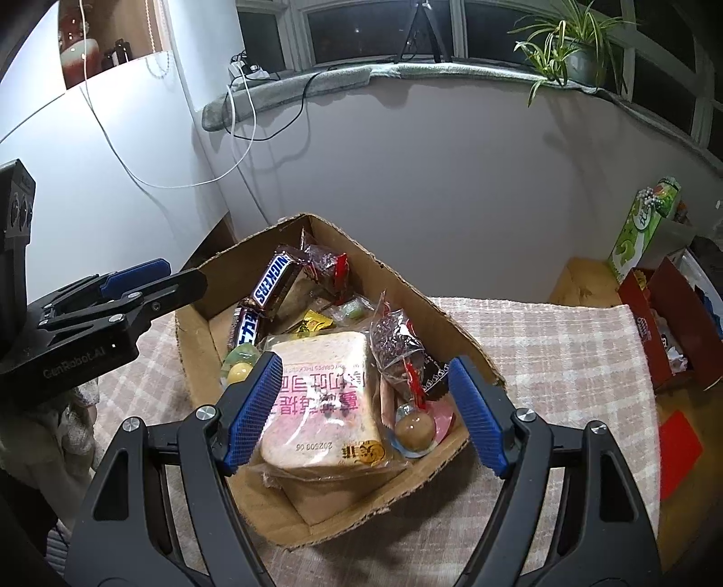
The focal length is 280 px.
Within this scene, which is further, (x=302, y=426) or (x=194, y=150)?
(x=194, y=150)

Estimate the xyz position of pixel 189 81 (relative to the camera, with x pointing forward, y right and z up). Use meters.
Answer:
(0.450, -0.434, 0.511)

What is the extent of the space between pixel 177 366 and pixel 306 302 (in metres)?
0.165

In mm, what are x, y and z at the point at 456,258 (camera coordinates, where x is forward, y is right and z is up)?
(696, 243, 69)

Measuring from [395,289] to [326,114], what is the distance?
46.1 centimetres

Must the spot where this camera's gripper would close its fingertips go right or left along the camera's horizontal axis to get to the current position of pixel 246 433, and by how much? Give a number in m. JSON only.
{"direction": "left", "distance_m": 0.038}

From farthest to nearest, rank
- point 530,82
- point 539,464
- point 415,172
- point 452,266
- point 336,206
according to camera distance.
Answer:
point 452,266
point 336,206
point 415,172
point 530,82
point 539,464

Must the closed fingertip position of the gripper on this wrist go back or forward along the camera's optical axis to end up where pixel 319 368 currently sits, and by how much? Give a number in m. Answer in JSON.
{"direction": "forward", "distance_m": 0.058}

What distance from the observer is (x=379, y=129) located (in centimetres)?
50.0

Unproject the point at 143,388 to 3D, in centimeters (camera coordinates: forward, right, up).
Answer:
(22.8, -25.1, -11.7)

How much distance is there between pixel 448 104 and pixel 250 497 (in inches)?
23.91

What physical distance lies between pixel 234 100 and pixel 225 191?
27.5 cm

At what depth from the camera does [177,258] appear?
0.566 m

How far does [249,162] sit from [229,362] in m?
0.572

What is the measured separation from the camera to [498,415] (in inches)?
2.89

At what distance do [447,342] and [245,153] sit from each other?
64.7cm

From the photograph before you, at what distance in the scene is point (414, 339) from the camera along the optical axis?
0.180 m

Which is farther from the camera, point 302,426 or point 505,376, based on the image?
point 505,376

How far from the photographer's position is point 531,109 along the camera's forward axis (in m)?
0.384

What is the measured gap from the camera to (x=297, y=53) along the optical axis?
908mm

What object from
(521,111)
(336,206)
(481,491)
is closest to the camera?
(481,491)

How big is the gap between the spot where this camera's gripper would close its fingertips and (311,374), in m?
0.069

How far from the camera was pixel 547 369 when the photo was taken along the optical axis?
197 mm

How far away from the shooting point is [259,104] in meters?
0.485

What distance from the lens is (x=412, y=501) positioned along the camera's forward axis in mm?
149

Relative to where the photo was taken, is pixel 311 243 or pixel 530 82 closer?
pixel 311 243

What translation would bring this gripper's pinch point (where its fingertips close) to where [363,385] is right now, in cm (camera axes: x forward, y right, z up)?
(4.6, -0.1, -2.9)
